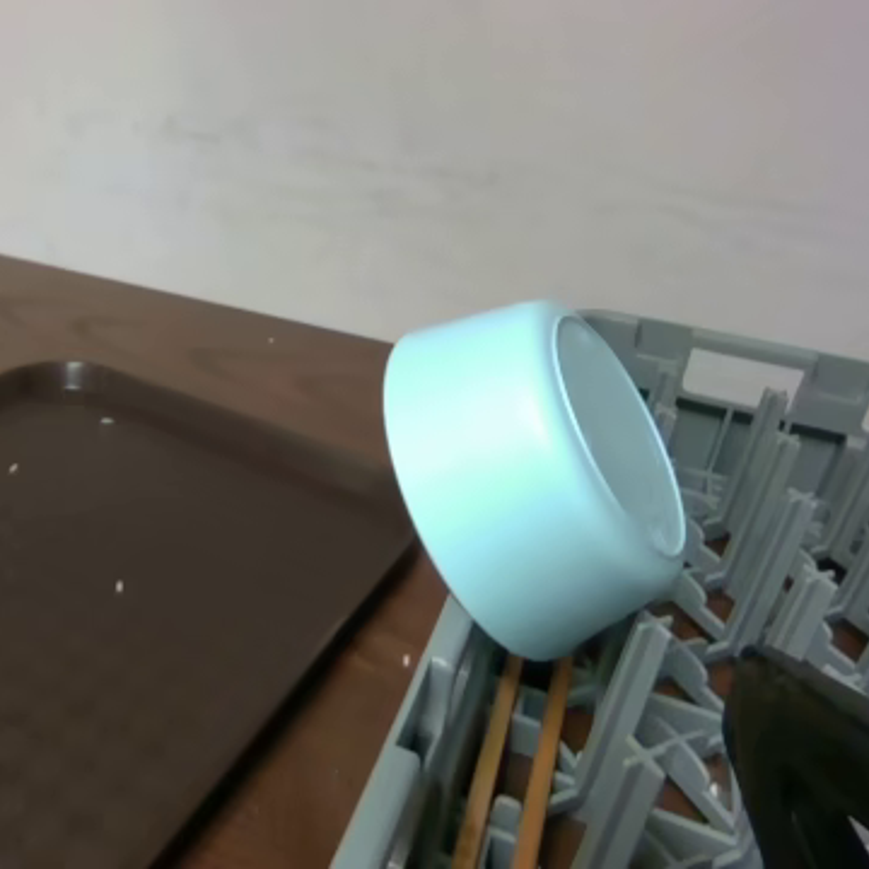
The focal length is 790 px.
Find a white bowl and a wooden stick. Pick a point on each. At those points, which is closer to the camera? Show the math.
White bowl: at (525, 445), depth ≈ 21.1 cm
Wooden stick: at (471, 831), depth ≈ 24.8 cm
Comparison: 21.1 < 24.8
Closer: white bowl
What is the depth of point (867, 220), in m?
0.488
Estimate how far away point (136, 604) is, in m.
0.353
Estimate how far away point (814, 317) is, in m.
0.521
